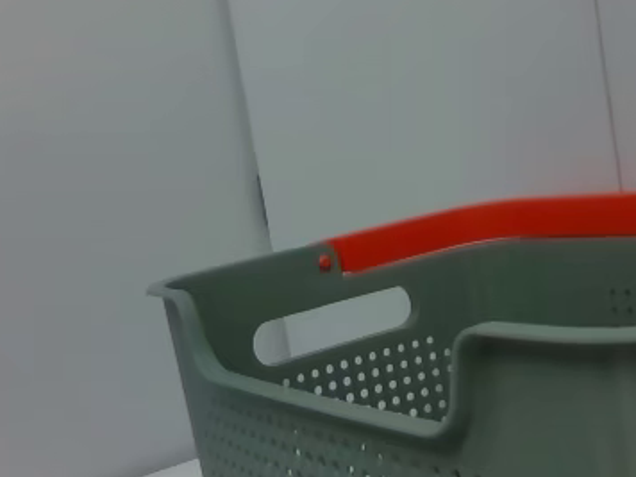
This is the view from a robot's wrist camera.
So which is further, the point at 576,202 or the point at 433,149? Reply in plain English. In terms of distance to the camera, between the point at 576,202 and the point at 433,149 the larger belongs to the point at 433,149.
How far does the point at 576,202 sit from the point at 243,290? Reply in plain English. Measured point to point, the point at 243,290 and the point at 576,202 are 19.9 cm apart.
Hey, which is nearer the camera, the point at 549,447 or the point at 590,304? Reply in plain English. Comparing the point at 549,447 and the point at 590,304, the smaller distance from the camera belongs to the point at 549,447.
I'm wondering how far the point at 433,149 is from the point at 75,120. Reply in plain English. The estimated distance from the point at 433,149 to the point at 75,120 is 30.5 cm.
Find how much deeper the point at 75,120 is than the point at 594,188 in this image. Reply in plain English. In this image, the point at 75,120 is behind the point at 594,188 by roughly 23.0 cm.
